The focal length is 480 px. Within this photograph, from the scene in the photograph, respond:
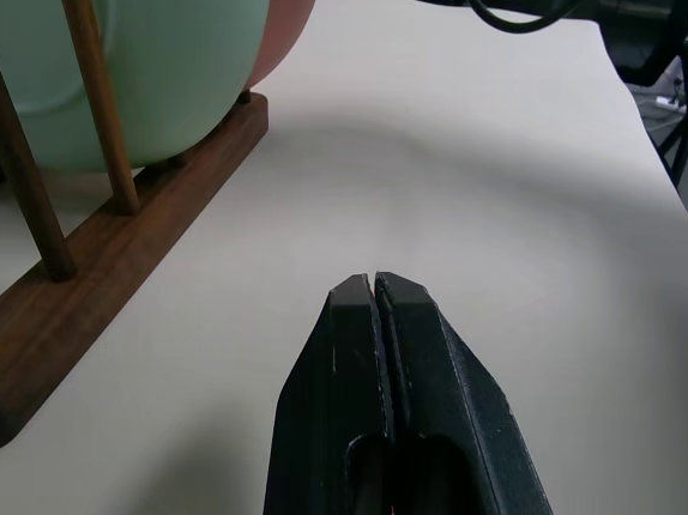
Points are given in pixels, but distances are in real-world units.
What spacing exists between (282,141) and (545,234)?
0.477ft

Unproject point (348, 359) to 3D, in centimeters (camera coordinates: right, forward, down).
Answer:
(0.1, 6.8, 1.5)

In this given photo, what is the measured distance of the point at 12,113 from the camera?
114mm

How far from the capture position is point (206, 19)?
0.461ft

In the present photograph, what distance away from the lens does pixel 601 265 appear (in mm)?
206

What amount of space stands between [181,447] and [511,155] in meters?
0.23

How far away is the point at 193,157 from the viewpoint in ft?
0.69

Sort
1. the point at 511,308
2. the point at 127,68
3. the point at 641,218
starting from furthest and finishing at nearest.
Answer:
the point at 641,218 > the point at 511,308 > the point at 127,68

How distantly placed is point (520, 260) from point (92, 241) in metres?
0.17

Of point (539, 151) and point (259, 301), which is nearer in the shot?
point (259, 301)

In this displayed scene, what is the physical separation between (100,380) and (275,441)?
3.96 inches

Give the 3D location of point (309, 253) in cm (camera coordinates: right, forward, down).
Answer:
(-1.4, 19.4, -0.2)

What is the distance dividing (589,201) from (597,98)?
163mm

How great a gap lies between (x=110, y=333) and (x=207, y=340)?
1.27 inches

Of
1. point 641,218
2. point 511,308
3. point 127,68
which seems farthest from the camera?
point 641,218

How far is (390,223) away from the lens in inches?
8.46

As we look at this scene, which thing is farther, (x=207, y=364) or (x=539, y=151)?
(x=539, y=151)

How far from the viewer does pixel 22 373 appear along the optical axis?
0.402ft

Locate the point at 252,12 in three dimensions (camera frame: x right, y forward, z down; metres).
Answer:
(-0.030, 0.151, -0.080)

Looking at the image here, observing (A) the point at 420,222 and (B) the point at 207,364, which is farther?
(A) the point at 420,222

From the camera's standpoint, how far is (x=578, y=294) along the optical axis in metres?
0.19

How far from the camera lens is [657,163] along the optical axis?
290 mm

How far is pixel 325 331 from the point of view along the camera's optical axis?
0.07m
